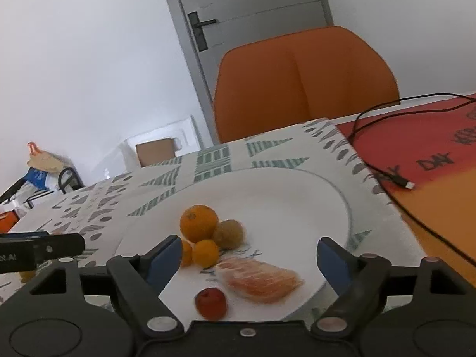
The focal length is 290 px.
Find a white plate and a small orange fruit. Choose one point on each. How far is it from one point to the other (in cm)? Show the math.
White plate: pixel (285, 210), depth ≈ 27.1 cm
Small orange fruit: pixel (199, 220), depth ≈ 26.2 cm
Offset in the image plane ≈ 8.1 cm
Depth offset = 27.1 - 26.2 = 0.9 cm
Distance = √(offset in the image plane² + depth offset²) = √(8.1² + 0.9²) = 8.1 cm
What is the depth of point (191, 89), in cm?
164.2
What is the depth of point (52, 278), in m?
0.070
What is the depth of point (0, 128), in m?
1.609
